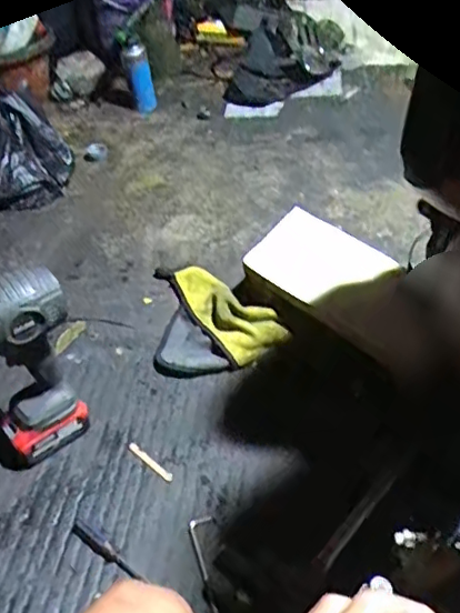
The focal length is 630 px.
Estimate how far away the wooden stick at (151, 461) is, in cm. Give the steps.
Endpoints: (128, 444), (172, 481)
Actual size ≈ 8.2 cm
Apparent size = √((172 - 128)² + (481 - 444)²) = 57 px
Distance from the camera = focal length × actual size / apparent size = 630 × 8.2 / 57 = 90.6 cm
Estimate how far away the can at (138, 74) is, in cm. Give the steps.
Endpoints: (130, 45), (150, 113)
Actual size ≈ 17.3 cm
Apparent size = √((150 - 130)² + (113 - 45)²) = 71 px
Distance from the camera = focal length × actual size / apparent size = 630 × 17.3 / 71 = 153.5 cm
